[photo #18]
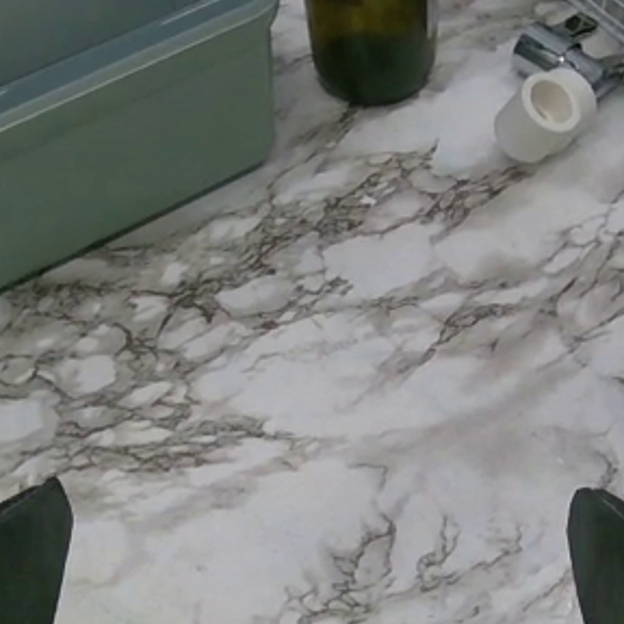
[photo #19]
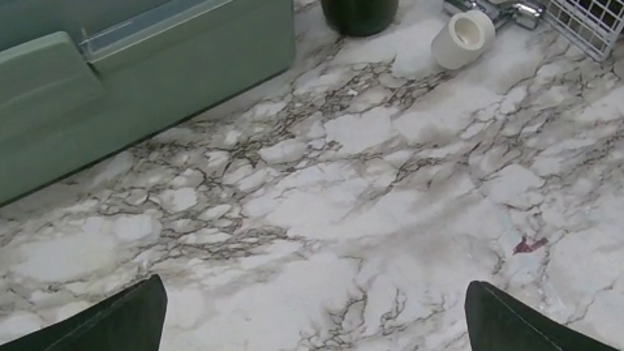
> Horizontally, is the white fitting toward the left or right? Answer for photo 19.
Right
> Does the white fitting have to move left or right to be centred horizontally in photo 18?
Left
